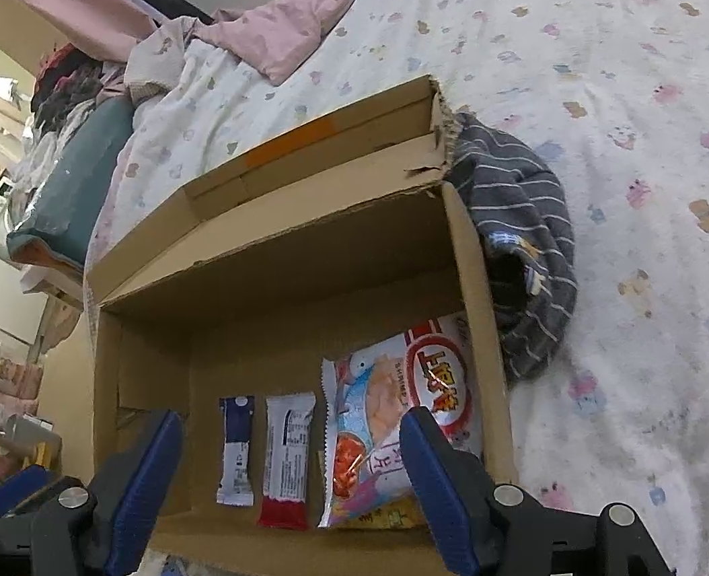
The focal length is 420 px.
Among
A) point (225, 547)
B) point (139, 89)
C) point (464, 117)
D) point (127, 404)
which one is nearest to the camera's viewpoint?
point (225, 547)

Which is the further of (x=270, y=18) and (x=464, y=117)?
(x=270, y=18)

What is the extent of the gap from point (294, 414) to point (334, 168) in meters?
0.21

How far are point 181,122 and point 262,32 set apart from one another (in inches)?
10.95

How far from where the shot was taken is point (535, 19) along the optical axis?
1.270 ft

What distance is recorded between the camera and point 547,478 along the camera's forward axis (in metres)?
0.21

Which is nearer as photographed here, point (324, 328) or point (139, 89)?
point (324, 328)

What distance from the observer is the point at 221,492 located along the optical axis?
0.29m

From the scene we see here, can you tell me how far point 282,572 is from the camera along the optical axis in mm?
173

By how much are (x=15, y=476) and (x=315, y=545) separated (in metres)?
0.21

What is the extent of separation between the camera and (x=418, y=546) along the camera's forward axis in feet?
0.64

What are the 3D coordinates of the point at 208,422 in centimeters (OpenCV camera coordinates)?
(-12.6, 11.8, 33.5)

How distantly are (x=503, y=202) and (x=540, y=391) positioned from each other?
124 mm

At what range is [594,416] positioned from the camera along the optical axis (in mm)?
211

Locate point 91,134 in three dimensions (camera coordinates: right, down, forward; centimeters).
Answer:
(-47.4, -29.6, 62.1)

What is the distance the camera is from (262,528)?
0.26 metres

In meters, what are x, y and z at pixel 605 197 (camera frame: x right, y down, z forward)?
(0.189, -0.068, 0.262)

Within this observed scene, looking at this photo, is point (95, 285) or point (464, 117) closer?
point (95, 285)

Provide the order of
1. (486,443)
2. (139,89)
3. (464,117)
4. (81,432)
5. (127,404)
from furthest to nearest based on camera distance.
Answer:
(81,432)
(139,89)
(464,117)
(127,404)
(486,443)

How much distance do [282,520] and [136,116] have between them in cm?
78.0

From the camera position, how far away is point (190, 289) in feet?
0.90

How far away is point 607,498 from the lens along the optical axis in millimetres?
182

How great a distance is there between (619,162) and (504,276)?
5.95 inches
